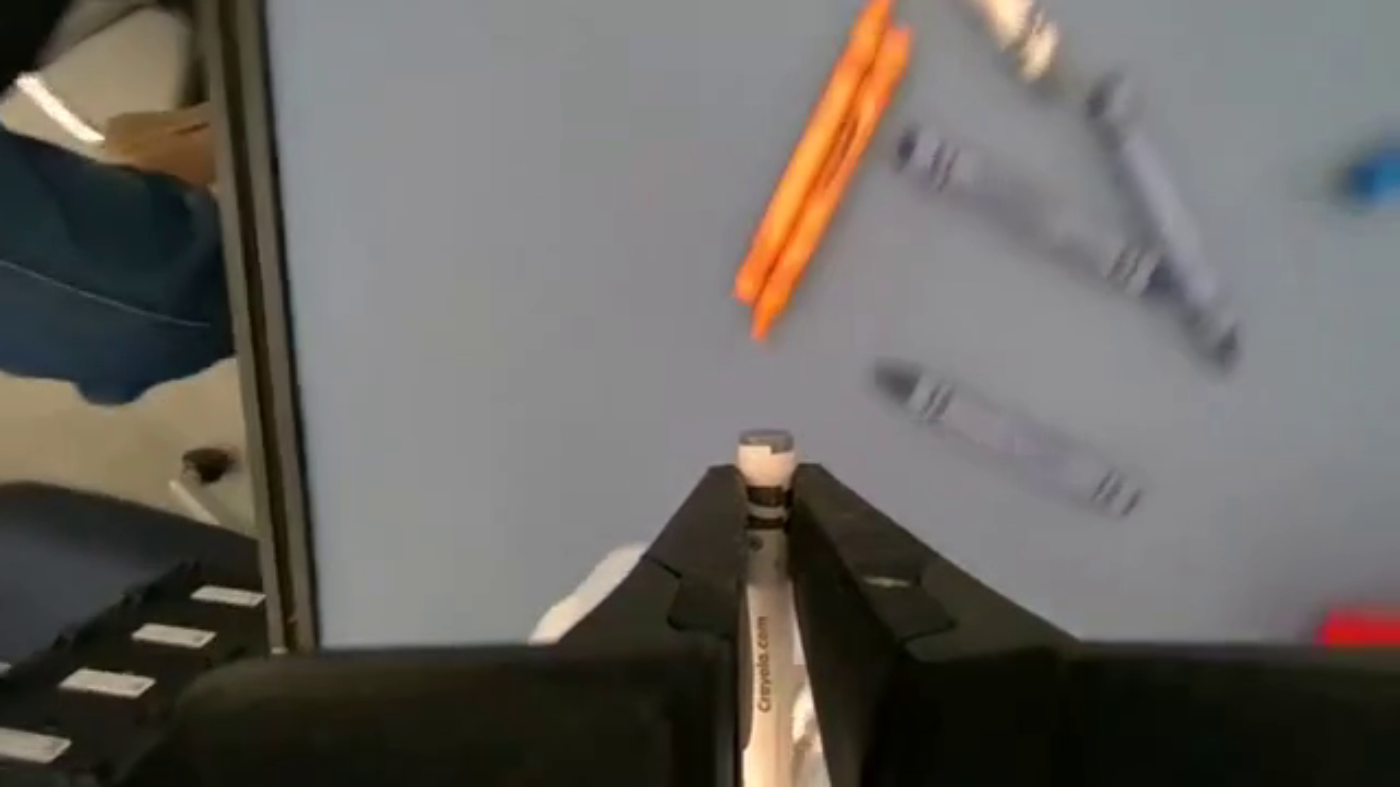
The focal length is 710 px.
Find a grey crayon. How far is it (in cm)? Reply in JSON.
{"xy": [1046, 457], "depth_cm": 22.2}
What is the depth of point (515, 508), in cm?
25.3
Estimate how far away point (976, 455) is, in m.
0.23
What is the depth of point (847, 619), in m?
0.07
